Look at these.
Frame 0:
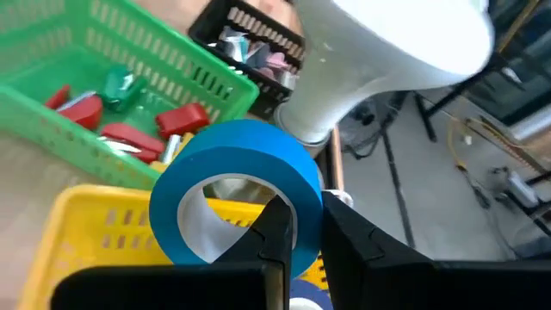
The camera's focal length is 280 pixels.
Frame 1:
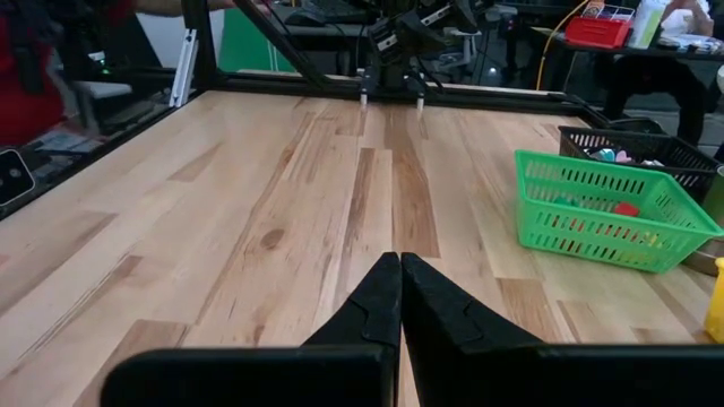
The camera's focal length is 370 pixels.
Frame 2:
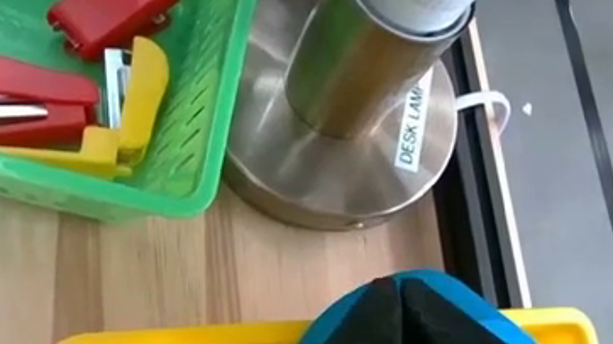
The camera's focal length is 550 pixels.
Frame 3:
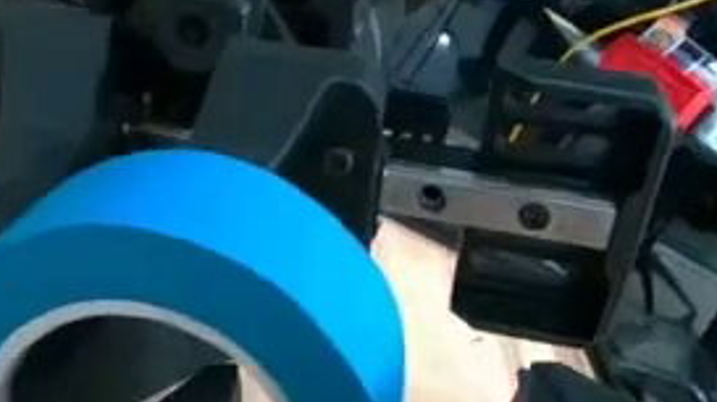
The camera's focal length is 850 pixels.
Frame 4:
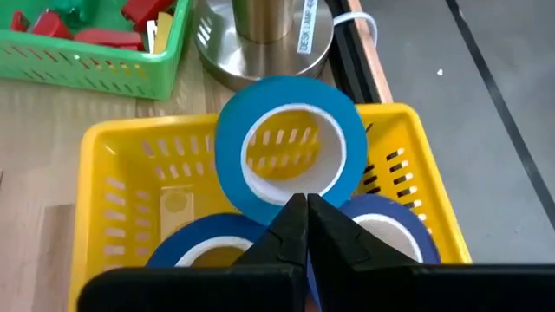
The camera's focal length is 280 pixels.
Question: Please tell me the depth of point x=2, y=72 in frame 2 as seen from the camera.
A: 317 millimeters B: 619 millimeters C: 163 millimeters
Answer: C

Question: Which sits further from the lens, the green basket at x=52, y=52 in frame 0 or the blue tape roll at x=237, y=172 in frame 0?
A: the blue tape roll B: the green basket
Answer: B

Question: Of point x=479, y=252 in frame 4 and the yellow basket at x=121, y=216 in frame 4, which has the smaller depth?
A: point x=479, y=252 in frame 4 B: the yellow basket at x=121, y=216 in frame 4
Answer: B

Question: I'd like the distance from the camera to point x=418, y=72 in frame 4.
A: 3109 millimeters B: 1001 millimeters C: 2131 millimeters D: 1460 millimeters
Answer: D

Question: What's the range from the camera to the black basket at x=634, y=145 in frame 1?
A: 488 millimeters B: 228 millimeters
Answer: A

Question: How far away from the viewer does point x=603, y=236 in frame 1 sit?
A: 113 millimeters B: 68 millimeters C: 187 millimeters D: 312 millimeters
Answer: D

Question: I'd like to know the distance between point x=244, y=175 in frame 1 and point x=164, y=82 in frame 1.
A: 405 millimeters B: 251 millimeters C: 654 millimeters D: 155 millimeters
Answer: A

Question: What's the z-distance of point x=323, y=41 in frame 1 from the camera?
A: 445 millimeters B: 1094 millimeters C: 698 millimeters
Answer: B

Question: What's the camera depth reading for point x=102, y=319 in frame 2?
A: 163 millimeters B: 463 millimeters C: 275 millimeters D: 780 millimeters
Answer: A

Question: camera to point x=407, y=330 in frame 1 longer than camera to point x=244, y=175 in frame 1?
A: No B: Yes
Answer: A

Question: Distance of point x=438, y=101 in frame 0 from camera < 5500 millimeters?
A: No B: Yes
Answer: B

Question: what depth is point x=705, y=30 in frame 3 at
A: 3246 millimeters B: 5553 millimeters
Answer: A

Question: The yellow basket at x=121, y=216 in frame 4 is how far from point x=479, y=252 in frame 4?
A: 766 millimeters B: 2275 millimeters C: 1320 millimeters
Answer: C

